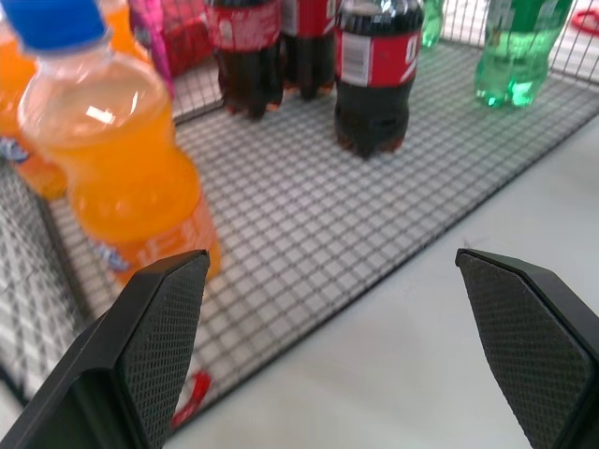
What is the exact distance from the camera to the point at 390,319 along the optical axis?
20.8 cm

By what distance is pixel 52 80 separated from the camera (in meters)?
0.132

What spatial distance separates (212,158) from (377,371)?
0.219m

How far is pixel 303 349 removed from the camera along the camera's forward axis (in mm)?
199

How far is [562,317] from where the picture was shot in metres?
0.065

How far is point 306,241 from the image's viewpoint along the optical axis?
0.820ft

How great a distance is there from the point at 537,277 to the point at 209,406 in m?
0.162

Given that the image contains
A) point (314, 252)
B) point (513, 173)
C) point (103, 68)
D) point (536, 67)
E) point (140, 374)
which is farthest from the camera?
point (536, 67)

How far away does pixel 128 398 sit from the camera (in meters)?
0.061

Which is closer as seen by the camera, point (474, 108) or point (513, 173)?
point (513, 173)

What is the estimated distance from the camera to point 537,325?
7.0 cm

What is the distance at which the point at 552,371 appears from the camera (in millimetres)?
65

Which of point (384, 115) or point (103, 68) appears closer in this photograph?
point (103, 68)

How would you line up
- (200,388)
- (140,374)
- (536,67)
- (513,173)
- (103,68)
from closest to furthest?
(140,374)
(103,68)
(200,388)
(513,173)
(536,67)

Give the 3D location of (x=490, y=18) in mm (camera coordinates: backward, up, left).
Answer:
(-318, 181, -167)

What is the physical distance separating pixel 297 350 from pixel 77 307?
137mm

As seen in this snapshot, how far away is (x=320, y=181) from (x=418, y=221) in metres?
0.081

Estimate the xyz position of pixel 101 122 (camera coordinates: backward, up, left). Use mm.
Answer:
(-140, 40, 75)

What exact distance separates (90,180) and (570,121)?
39.0cm

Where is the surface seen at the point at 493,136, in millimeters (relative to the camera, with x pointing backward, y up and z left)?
(-320, 79, -170)

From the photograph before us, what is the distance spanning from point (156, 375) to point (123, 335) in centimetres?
1.2

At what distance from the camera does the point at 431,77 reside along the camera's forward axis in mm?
400

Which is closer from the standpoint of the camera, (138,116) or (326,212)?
(138,116)
